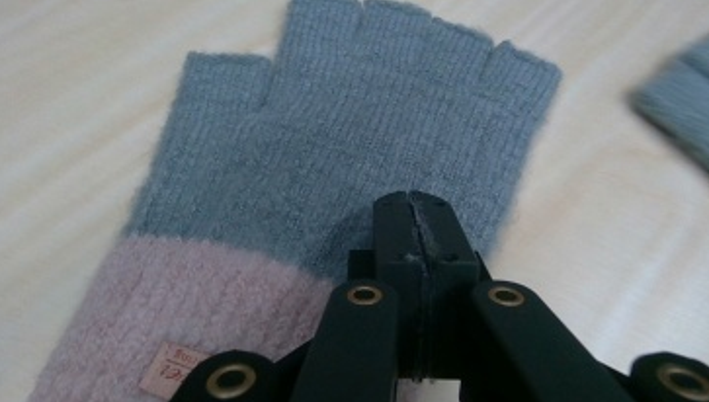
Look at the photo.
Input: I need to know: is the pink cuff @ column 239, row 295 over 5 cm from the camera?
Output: yes
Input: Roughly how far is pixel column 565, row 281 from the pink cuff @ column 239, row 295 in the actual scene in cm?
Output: 8.7
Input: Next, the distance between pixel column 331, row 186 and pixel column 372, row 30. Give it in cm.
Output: 6.7
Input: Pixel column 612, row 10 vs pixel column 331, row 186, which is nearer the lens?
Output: pixel column 331, row 186
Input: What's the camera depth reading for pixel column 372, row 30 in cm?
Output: 14.7
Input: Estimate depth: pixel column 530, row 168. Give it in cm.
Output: 13.0
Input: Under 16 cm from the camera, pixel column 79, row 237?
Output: yes
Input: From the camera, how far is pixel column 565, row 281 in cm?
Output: 11.5
